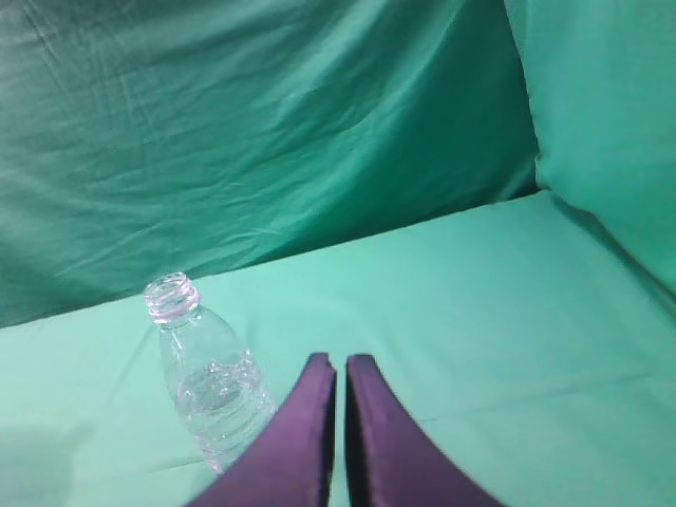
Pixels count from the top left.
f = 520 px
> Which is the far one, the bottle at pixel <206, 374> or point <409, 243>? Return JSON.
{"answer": "point <409, 243>"}
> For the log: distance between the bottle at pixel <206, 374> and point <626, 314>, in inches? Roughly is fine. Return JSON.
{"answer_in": 13}
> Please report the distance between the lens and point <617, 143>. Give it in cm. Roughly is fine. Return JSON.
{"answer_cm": 43}
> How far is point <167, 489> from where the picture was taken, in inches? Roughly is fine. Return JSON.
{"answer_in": 16}
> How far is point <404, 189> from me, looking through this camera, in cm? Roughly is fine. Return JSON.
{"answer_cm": 71}
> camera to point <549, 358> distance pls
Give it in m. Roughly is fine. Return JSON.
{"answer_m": 0.41}
